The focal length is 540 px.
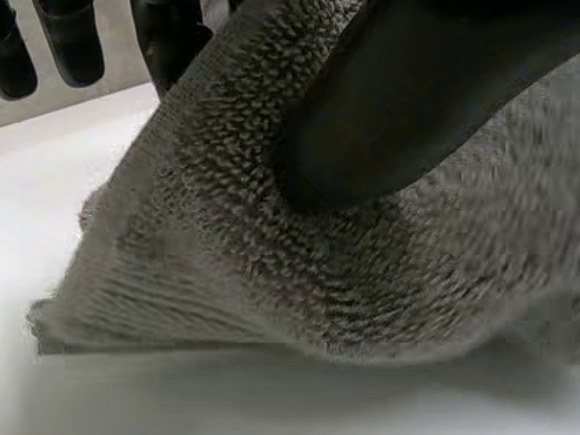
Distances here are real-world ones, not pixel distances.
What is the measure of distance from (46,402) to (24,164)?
0.32m

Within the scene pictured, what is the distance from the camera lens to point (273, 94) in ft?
0.35

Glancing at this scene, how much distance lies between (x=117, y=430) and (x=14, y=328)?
0.09 metres

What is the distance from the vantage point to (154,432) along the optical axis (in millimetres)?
161

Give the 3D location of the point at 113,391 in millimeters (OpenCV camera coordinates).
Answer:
(-61, 60, 179)

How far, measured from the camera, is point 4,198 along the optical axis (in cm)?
36.7

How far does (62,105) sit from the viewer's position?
0.65m

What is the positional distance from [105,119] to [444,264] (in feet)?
1.63

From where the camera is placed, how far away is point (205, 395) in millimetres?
173

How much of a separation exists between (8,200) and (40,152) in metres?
0.12

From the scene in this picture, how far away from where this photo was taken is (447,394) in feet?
0.54

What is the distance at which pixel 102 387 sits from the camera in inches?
7.14

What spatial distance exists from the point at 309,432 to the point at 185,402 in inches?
1.66

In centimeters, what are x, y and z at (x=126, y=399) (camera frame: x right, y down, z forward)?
(-5.5, 6.1, 17.5)

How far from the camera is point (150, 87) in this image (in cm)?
67.3

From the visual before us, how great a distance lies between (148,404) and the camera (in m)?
0.17

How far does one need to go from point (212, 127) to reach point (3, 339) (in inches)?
6.45

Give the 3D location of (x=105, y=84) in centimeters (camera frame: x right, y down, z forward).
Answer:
(-23.5, -16.9, 67.6)
